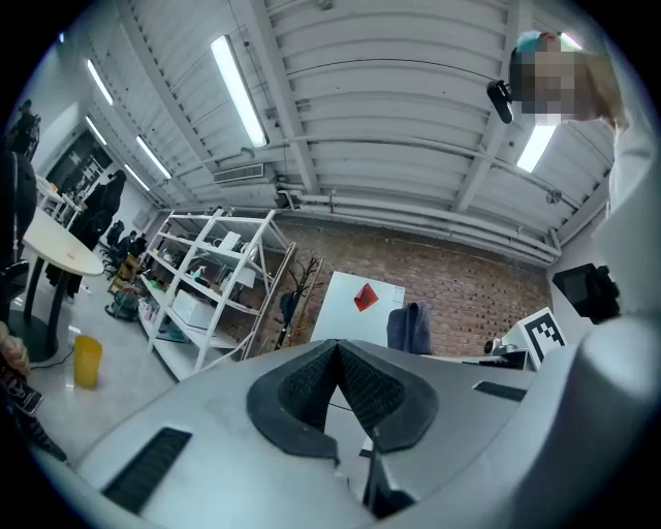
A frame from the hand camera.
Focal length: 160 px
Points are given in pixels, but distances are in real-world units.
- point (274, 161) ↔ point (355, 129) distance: 124 cm
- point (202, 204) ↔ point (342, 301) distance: 453 cm
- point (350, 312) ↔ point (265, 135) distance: 181 cm
